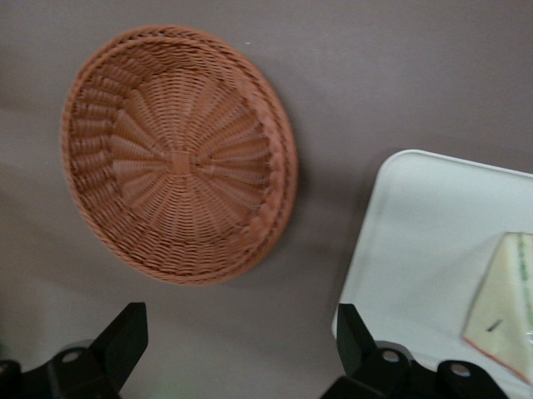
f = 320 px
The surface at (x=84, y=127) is 4.2 centimeters above the tabletop.
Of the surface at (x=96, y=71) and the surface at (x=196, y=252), the surface at (x=96, y=71) is higher.
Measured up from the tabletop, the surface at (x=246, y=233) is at 2.6 centimeters.
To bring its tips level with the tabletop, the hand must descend 24.4 centimeters.
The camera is 38.0 centimeters above the tabletop.
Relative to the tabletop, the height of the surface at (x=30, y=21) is 0.0 centimeters.
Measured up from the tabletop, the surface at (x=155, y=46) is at 5.1 centimeters.
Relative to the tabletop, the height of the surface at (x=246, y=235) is 2.9 centimeters.
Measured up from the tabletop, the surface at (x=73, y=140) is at 5.1 centimeters.
